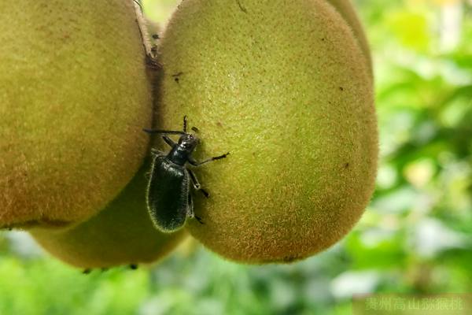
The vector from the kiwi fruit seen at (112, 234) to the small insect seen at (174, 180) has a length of 3 cm.
